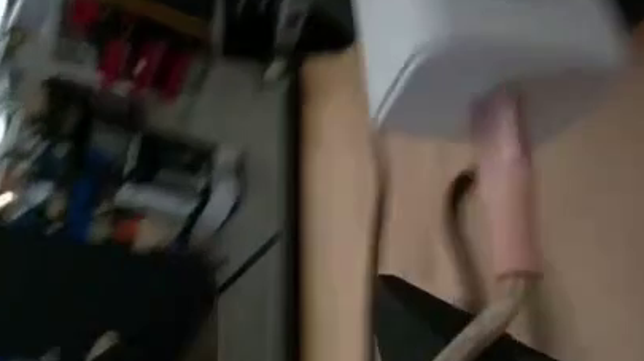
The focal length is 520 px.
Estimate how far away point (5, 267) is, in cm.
305.8
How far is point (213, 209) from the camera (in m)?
3.624
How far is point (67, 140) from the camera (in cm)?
322.4
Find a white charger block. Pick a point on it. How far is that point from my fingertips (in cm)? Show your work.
Where the fingertips would meet: at (302, 295), depth ≈ 11.0 cm
White charger block: at (468, 34), depth ≈ 8.2 cm
Ahead = object depth - fingertip depth = 8.2 - 11.0 = -2.8 cm
Right of the fingertips ≈ 2.4 cm
Down from the fingertips ≈ -4.6 cm
Straight-line distance = √(ahead² + right² + down²) = √((-2.8)² + 2.4² + (-4.6)²) = 5.9 cm
